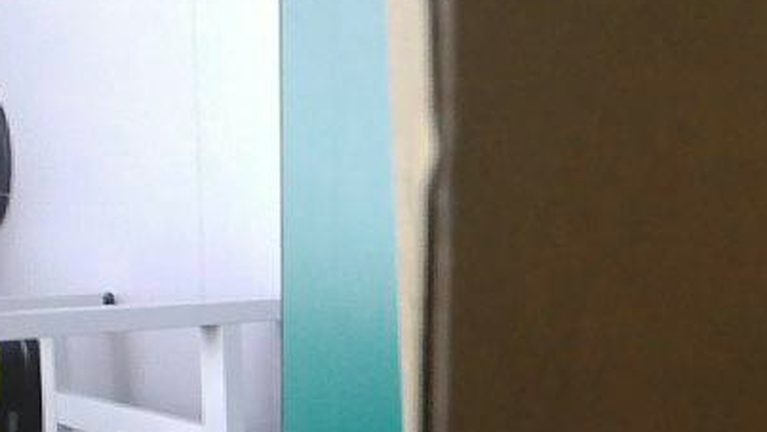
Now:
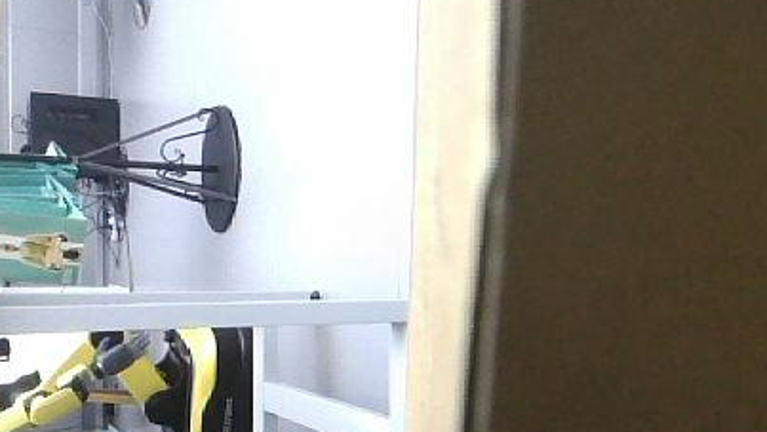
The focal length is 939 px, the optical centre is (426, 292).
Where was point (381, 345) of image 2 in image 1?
[188, 350]
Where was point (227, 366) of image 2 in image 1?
[10, 379]
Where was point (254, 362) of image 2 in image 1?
[42, 374]
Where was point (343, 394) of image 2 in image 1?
[148, 403]
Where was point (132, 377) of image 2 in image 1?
out of view
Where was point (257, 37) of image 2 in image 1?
[27, 22]
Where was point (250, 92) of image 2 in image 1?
[20, 81]
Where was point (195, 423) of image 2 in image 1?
out of view
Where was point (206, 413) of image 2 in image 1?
out of view
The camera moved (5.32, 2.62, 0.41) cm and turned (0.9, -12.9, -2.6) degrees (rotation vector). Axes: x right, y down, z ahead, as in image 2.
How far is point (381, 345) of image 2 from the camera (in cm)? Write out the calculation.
Same point in image 1: (188, 350)
Lens distortion: small
Without the rotation = (188, 350) rotated by (-0.9, 12.9, 2.6) degrees = (402, 357)
Parallax in x = 402 - 381 = 21 px
Pixels from centre = 402 - 426 = -24 px
Depth = (focal length * move right - pixels from centre * move ahead) / parallax = (939 * 5.32 - (-24) * 0.41) / 21 = (4995.48 - (-9.84)) / 21 = 5005.32 / 21 = 238.3 cm
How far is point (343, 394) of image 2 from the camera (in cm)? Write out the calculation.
Same point in image 1: (148, 403)
Lens distortion: small
Without the rotation = (148, 403) rotated by (-0.9, 12.9, 2.6) degrees = (362, 406)
Parallax in x = 362 - 343 = 19 px
Pixels from centre = 362 - 426 = -64 px
Depth = (focal length * move right - pixels from centre * move ahead) / parallax = (939 * 5.32 - (-64) * 0.41) / 19 = (4995.48 - (-26.24)) / 19 = 5021.72 / 19 = 264.3 cm
